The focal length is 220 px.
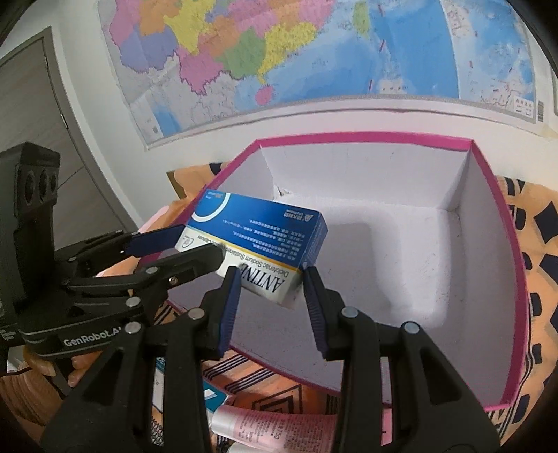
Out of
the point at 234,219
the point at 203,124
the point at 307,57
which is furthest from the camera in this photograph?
the point at 203,124

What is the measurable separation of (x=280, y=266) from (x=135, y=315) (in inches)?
3.16

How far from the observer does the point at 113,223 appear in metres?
1.11

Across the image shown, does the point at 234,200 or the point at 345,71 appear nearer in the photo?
the point at 234,200

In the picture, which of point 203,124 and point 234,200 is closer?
point 234,200

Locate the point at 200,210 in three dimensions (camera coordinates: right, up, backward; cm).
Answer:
(-5.9, 0.7, -17.2)

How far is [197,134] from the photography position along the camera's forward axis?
426 millimetres

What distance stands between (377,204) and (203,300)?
0.842 ft

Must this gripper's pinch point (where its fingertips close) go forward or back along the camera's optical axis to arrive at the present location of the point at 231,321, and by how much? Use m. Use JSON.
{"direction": "back", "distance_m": 0.045}

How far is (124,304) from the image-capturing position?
7.0 cm

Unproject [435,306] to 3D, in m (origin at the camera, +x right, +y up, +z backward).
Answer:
(0.156, -0.082, -0.146)

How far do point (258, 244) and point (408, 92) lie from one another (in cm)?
24.1

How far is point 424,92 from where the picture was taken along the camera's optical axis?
0.17 metres

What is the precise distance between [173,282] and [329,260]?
0.577 feet

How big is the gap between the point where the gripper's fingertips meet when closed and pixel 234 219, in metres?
0.05

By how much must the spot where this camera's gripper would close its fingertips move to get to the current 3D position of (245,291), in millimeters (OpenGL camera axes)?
(-31, -49, -115)

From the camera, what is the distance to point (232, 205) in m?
0.16

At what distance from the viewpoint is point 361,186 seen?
264 mm

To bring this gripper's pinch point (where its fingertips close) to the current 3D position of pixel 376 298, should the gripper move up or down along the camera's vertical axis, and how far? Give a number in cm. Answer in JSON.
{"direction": "down", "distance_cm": 4.1}

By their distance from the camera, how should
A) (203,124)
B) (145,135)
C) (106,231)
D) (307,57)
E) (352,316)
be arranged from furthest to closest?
1. (106,231)
2. (145,135)
3. (203,124)
4. (307,57)
5. (352,316)

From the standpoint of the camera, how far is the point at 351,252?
0.23 m

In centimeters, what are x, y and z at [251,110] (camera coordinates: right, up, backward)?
(-3.0, 17.8, -31.8)

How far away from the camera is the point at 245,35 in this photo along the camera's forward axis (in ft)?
0.74

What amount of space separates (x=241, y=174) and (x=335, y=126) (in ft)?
0.48

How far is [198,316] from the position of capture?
0.07 metres

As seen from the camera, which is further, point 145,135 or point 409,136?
point 145,135

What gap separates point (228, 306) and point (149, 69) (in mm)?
544
